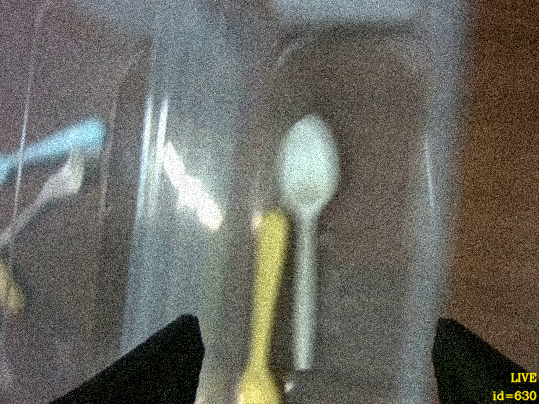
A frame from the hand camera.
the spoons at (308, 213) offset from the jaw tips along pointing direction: 0.155 m
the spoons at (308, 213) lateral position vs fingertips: 0.007 m to the left
